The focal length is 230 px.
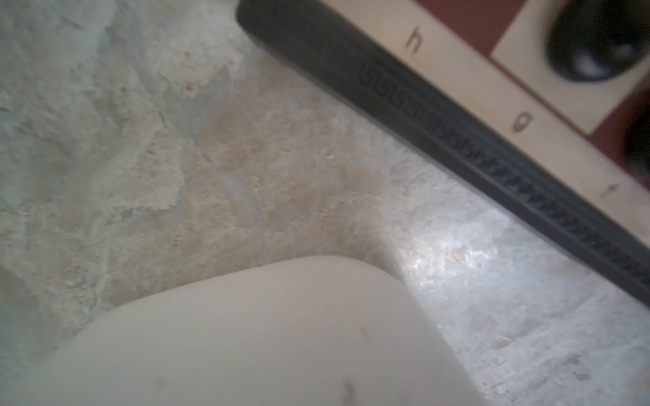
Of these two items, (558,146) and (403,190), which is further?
(403,190)

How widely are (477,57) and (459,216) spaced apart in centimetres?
4.6

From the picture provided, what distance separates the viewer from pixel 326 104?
0.068m

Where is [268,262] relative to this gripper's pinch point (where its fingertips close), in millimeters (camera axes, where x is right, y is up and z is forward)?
(-17, 34, -6)

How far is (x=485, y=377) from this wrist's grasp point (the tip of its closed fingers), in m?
0.085

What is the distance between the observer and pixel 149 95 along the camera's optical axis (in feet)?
0.228

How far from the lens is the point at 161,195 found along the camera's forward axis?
0.081 metres

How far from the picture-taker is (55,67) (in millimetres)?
68

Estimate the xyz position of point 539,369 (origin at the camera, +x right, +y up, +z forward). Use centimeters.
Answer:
(10.3, -6.5, 10.2)

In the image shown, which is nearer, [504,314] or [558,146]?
[558,146]

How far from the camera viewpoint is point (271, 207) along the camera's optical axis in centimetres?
8.1

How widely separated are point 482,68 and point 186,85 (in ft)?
0.256

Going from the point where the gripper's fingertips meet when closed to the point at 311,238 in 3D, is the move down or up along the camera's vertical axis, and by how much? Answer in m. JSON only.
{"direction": "up", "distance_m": 0.043}

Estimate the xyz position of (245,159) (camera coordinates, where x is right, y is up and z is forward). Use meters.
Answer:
(-0.023, 0.018, 0.075)

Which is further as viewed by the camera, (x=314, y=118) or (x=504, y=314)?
(x=504, y=314)

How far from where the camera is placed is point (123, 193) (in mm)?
81

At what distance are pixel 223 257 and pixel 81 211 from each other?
0.054 m

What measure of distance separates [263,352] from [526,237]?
9.4 cm

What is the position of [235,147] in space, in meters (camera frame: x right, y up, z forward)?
(-0.025, 0.021, 0.074)

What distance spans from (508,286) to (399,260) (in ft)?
0.145

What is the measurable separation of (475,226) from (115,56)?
0.125m

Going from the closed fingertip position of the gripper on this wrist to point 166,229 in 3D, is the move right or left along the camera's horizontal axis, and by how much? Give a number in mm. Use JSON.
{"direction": "left", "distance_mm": 55}

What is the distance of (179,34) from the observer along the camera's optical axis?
0.064 meters

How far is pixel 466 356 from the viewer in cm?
10.1

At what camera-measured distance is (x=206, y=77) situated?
2.65 inches
